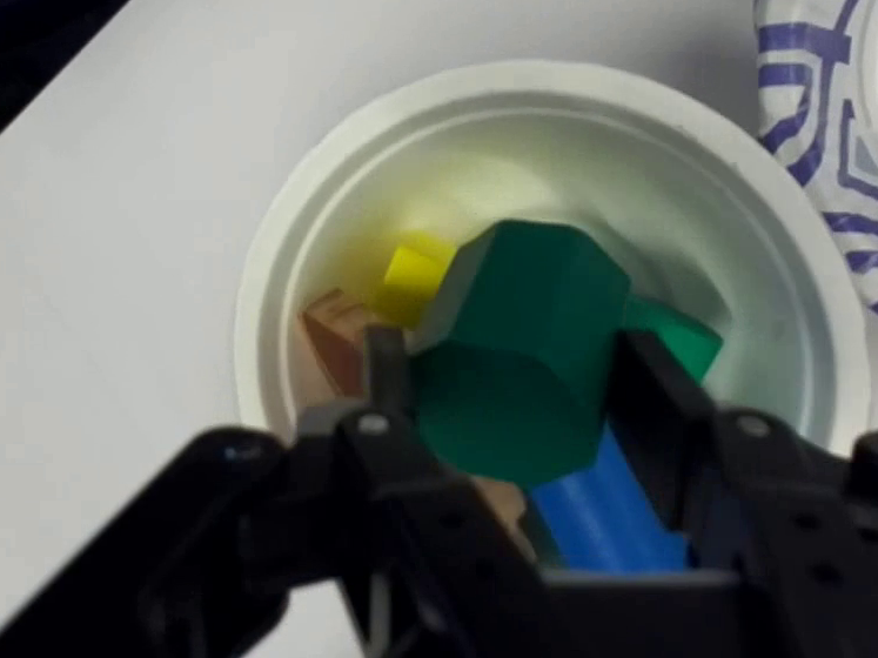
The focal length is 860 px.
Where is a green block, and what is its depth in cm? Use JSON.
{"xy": [518, 327], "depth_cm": 16.0}
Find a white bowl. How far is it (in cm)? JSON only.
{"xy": [571, 145], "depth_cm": 22.1}
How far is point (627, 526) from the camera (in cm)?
22.5
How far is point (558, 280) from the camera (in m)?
0.170
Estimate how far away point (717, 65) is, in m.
0.242
